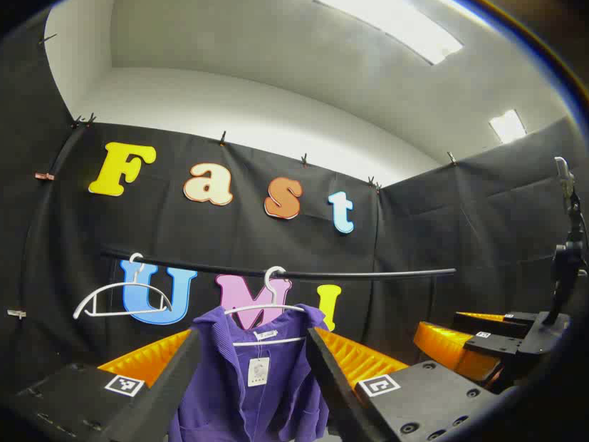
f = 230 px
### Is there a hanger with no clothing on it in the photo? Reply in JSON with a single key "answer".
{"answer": "yes"}

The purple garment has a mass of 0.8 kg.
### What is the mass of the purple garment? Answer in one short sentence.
The purple garment has a mass of 0.8 kg.

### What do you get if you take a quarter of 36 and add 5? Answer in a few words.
It comes to 14

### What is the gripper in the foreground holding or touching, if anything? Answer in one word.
Jacket

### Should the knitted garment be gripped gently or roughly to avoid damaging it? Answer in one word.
Gently

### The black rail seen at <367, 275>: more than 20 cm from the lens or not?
yes

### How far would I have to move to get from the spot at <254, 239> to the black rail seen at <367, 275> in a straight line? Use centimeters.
~67.2 cm

